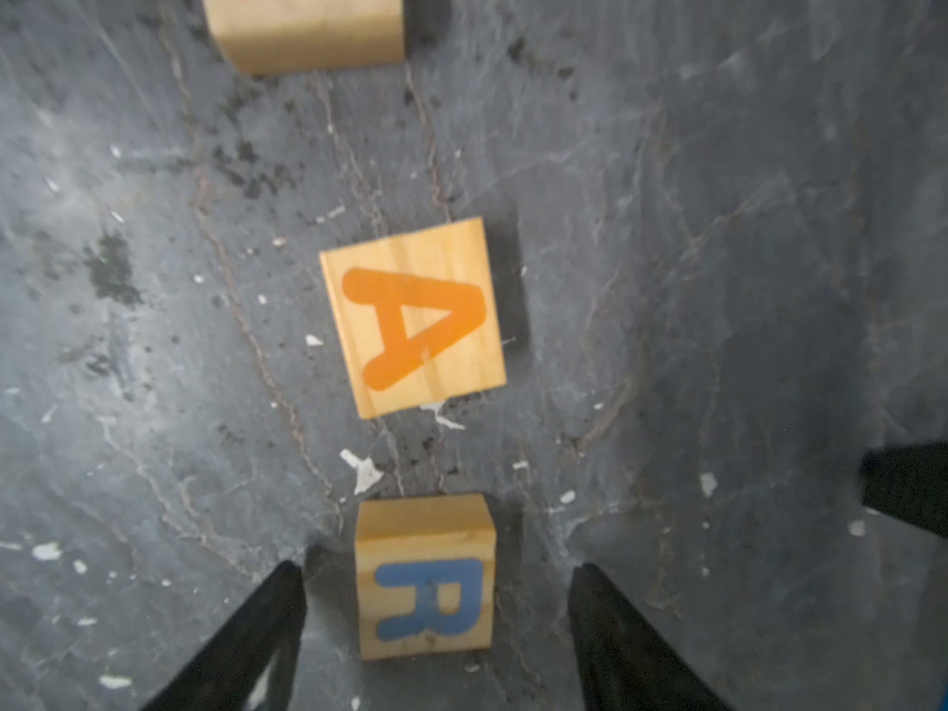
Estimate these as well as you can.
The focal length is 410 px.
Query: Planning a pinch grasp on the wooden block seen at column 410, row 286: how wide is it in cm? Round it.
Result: 3 centimetres
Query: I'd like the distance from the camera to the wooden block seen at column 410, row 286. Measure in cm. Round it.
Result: 7 centimetres
